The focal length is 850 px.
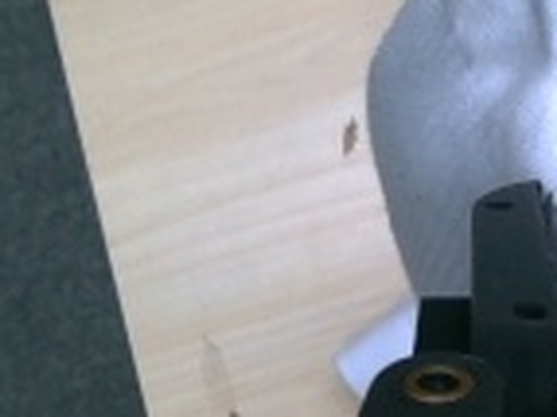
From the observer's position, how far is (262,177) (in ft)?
1.24

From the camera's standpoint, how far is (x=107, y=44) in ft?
1.35

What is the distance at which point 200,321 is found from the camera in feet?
1.21

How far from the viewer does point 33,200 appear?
1.14m

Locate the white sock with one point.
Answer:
(543, 44)

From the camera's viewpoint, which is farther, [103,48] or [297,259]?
[103,48]

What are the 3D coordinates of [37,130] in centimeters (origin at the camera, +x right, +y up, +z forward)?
(-28.5, 9.4, 115.9)

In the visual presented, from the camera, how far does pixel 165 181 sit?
15.27 inches

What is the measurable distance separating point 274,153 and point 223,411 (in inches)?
4.33

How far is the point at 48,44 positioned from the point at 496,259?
1152mm

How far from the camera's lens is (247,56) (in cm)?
39.4

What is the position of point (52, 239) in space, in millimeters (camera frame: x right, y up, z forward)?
(-260, -40, 1116)

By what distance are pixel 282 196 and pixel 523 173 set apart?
0.845 feet

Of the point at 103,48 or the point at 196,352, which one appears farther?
the point at 103,48

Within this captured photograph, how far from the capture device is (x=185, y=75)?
1.307ft

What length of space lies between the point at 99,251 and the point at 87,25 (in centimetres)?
70.3

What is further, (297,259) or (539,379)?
(297,259)

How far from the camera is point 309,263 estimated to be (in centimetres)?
36.2
